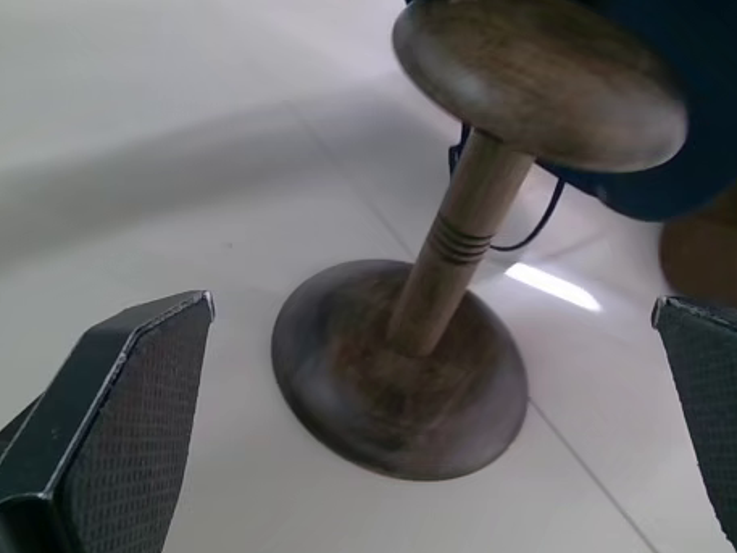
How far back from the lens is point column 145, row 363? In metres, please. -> around 0.074 m
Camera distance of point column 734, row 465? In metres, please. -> around 0.083 m
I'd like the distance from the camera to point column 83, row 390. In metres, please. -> around 0.065 m
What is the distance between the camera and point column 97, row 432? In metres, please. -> around 0.062 m
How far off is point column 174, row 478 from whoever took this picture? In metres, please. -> around 0.084 m
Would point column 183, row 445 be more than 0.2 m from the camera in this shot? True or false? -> false
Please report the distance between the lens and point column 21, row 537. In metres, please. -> around 0.056 m
